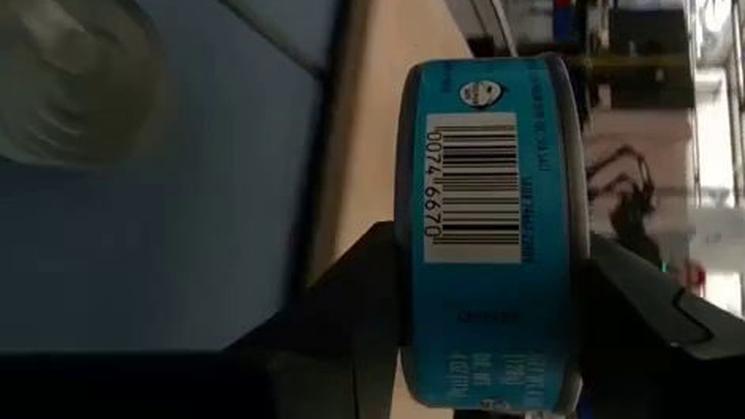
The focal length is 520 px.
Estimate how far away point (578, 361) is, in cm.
8.5
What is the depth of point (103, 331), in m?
0.264
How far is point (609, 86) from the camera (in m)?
2.845
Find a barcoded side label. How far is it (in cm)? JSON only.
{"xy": [475, 198], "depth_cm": 9.1}
